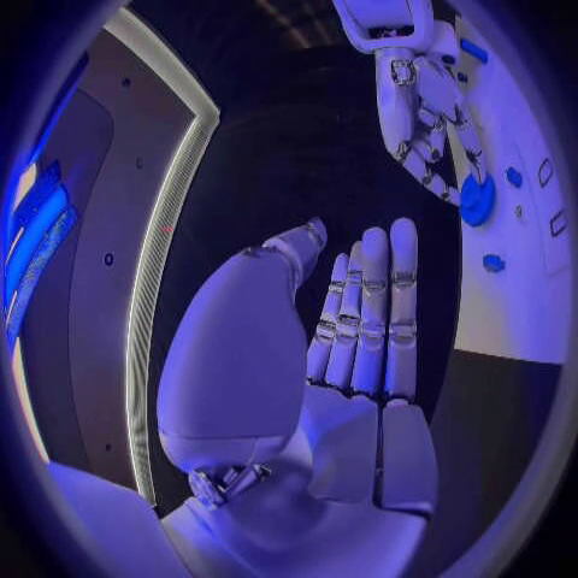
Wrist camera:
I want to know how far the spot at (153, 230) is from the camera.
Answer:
85.9 centimetres
